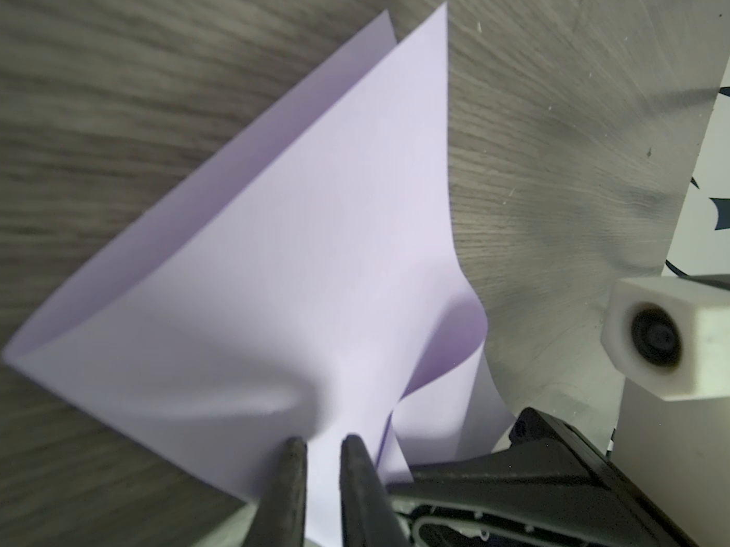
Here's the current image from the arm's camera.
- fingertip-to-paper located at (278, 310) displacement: 0.01 meters left, 0.04 meters up, 0.00 meters forward
